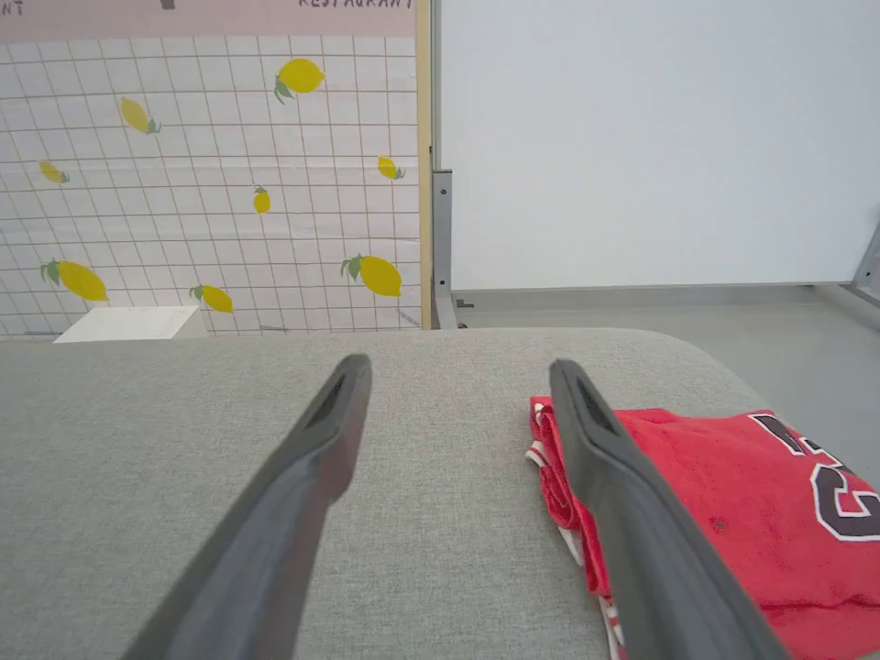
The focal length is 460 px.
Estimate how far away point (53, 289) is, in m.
0.869
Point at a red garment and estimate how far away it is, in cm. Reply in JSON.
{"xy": [824, 557], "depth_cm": 22.8}
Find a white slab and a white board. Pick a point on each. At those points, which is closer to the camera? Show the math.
White slab: at (111, 324), depth ≈ 85.6 cm
White board: at (682, 138), depth ≈ 96.7 cm
Compare the depths: 85.6 < 96.7
Closer: white slab
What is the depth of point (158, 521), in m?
0.245
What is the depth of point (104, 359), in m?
0.386
